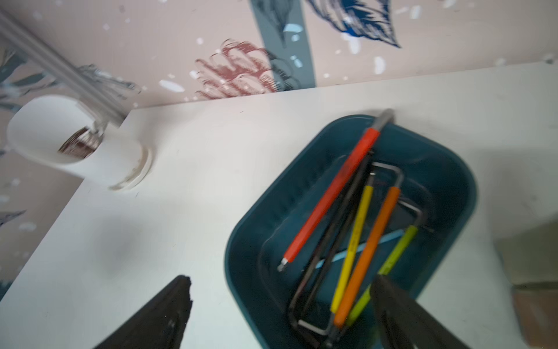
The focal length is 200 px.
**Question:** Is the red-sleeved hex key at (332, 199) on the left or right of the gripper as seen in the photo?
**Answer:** right

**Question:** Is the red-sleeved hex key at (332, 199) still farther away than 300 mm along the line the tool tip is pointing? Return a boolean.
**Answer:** False

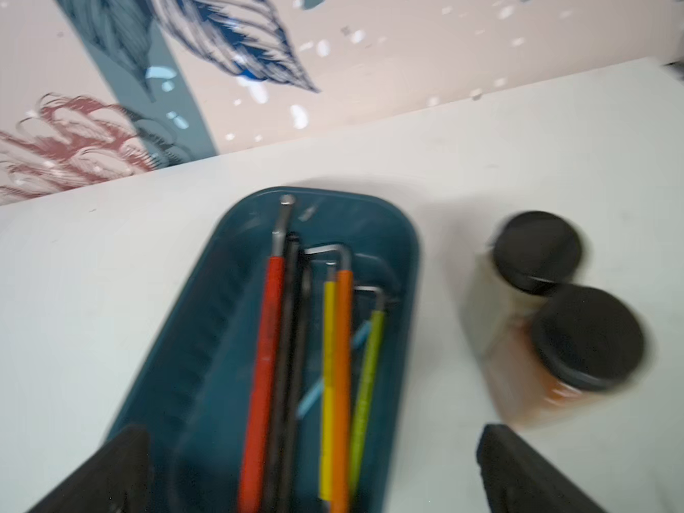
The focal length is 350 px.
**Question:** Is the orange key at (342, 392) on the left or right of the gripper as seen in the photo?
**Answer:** right

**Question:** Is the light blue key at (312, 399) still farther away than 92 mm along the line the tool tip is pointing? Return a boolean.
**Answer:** True

